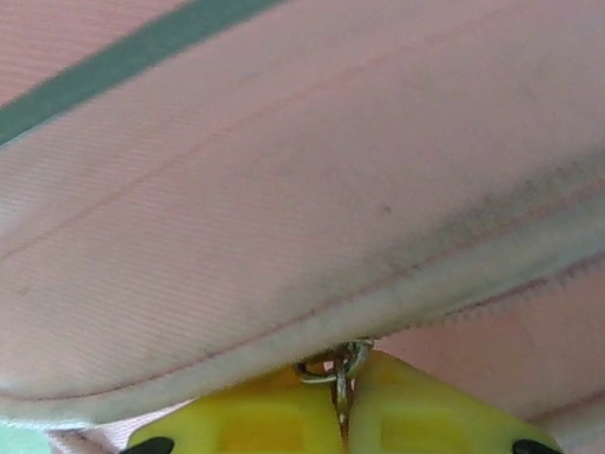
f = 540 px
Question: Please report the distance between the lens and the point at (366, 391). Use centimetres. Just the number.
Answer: 7.7

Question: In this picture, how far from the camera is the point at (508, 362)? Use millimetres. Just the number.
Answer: 110

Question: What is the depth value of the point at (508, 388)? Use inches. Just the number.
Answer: 4.4

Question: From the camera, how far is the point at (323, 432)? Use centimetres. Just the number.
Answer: 6.8

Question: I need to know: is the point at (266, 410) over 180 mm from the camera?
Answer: Nope.

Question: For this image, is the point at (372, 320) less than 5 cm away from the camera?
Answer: Nope.

